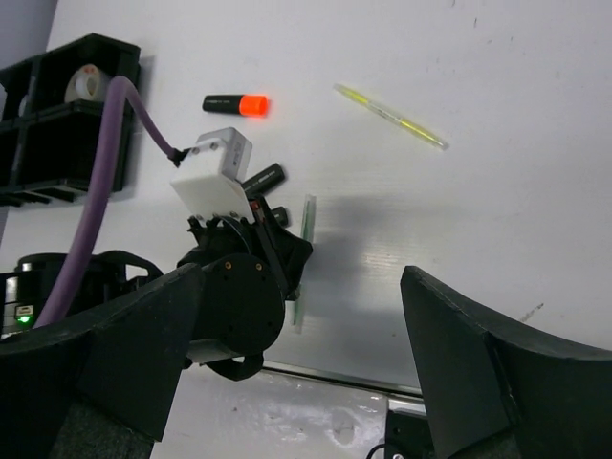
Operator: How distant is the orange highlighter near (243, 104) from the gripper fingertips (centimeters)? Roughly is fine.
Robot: 39 centimeters.
